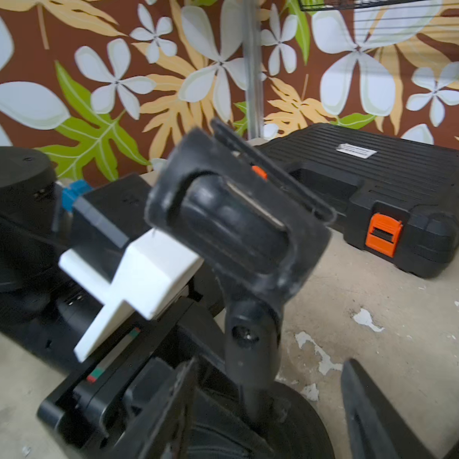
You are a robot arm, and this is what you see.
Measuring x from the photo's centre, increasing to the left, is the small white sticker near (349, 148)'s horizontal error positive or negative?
Negative.
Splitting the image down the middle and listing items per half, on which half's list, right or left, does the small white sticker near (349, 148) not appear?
Left.
